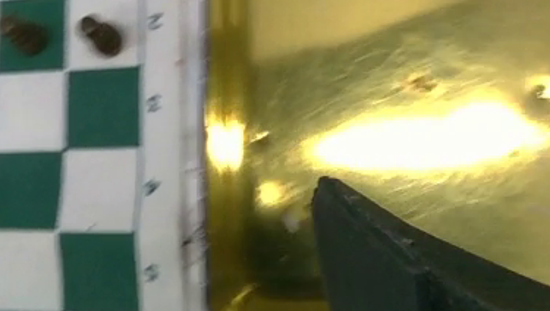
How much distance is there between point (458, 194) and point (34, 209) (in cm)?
18.0

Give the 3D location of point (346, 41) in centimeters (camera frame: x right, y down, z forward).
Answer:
(2.9, -4.8, 27.2)

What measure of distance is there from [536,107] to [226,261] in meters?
0.13

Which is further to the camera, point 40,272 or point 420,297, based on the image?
point 40,272

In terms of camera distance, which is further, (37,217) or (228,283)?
(37,217)

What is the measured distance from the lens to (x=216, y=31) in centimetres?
24.8

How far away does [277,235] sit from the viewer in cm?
27.0

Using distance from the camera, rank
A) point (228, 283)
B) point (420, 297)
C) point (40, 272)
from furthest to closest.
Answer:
1. point (40, 272)
2. point (228, 283)
3. point (420, 297)

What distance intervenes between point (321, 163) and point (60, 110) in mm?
119

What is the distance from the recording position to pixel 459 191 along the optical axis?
264 mm

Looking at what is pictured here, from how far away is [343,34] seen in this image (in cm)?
27.2

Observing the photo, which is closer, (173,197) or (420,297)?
(420,297)

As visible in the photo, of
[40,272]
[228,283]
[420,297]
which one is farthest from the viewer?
[40,272]

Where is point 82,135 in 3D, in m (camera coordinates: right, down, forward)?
(-0.087, -0.009, 0.280)

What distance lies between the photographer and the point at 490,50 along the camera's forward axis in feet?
0.87

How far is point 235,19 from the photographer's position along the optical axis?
0.881 feet

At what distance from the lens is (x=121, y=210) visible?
0.28 metres

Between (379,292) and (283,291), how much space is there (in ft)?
0.54

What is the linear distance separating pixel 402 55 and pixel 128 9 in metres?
0.12

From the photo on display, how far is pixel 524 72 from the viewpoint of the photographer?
0.26 metres

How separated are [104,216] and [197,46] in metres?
0.09

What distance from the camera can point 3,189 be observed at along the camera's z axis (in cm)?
28.2

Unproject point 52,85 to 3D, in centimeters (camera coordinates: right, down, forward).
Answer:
(-10.3, -3.2, 28.3)
